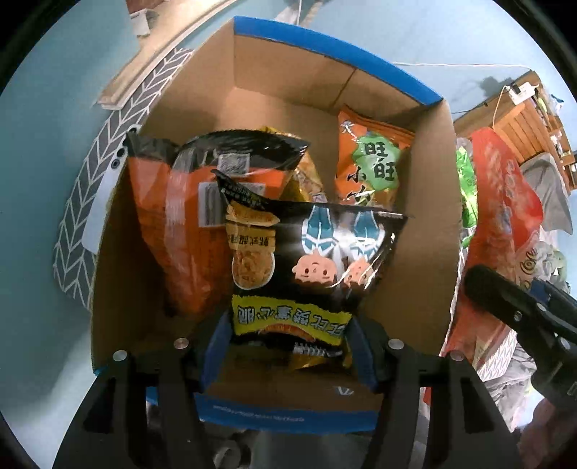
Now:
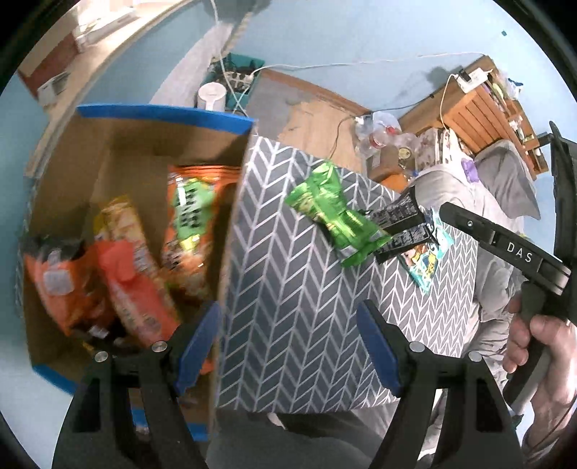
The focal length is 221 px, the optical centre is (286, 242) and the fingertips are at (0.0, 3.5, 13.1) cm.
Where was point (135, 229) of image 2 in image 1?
[312, 170]
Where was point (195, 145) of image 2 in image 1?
[370, 98]
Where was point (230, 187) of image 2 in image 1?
[407, 150]
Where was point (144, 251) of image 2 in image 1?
[324, 198]
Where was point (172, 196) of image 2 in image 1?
[349, 144]
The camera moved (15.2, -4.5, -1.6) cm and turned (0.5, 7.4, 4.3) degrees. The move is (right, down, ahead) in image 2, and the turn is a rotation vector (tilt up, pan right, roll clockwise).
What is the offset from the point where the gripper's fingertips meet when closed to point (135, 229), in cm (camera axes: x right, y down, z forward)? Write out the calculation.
In image 1: (312, 170)
Lens distortion: too large to triangulate
Depth ≈ 19.5 cm
Right of the camera ≈ -16.0 cm
Down from the camera ≈ -1.4 cm
Offset = (right, down, depth) - fingertips = (-16.0, -1.4, 19.5) - (0.0, 3.5, 13.1) = (-16.0, -4.9, 6.4) cm
Between the fingers? no
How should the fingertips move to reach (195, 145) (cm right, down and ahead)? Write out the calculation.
In image 1: (370, 98)
Lens distortion: too large to triangulate
Depth ≈ 21.8 cm
Right of the camera ≈ -10.3 cm
Down from the camera ≈ -11.1 cm
Offset = (right, down, depth) - fingertips = (-10.3, -11.1, 21.8) - (0.0, 3.5, 13.1) = (-10.3, -14.6, 8.7) cm
Between the fingers? no
